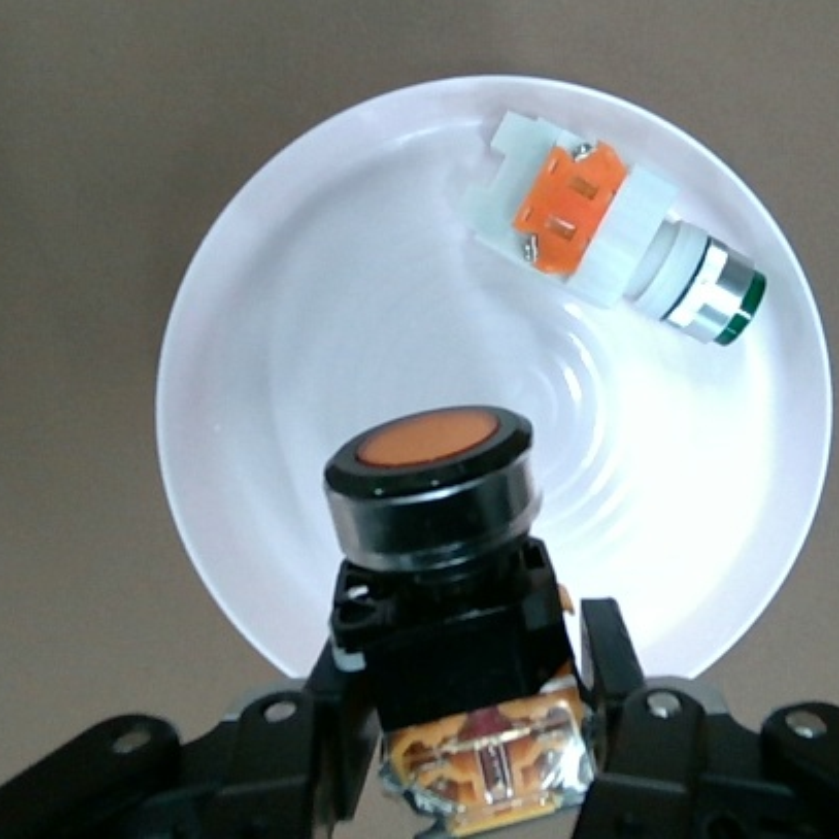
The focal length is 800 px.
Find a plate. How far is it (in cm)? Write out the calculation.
Position in the image: (341, 304)
Opposite edges: (159, 373), (829, 377)
Apparent size = sqrt((829 - 159)^2 + (377 - 373)^2) = 670 px
Real size: about 18.2 cm
Distance from the camera = focal length * real size / apparent size = 800 * 18.2 / 670 = 21.7 cm
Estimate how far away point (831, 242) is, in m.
0.24
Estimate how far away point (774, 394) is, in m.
0.23
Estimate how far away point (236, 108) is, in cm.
22.3
